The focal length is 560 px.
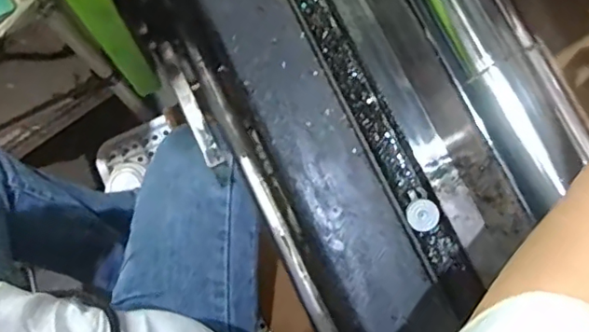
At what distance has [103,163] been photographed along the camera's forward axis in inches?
42.32

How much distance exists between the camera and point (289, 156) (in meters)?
0.558

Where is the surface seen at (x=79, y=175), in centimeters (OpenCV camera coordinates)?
(-55.0, 2.5, 143.2)

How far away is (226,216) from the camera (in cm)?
56.4

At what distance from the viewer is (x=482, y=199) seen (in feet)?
1.731

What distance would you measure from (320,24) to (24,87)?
545 millimetres

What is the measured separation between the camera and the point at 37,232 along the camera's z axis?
29.02 inches

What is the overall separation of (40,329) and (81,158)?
1195 mm

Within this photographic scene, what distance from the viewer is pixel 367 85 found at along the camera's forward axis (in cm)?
56.5

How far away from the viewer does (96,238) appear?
80.1 centimetres

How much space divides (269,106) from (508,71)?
24.2 cm

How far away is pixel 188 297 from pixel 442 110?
31.4 cm

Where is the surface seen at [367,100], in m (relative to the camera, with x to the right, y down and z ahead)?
(0.074, -0.066, 0.562)

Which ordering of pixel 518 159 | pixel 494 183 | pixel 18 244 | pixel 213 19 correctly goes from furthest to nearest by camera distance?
pixel 18 244 → pixel 213 19 → pixel 494 183 → pixel 518 159

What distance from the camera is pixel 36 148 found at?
4.553 feet

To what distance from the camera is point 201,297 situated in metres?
0.561

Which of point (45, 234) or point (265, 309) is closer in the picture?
point (45, 234)

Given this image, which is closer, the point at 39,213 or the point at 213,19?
the point at 213,19

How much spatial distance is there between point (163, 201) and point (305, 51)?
21.1 centimetres

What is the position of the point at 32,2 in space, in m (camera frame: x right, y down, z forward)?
(-0.292, -0.182, 0.621)

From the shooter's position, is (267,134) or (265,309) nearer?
(267,134)

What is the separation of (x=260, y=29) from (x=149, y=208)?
8.69 inches

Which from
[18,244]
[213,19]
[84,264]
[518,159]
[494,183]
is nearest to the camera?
[518,159]
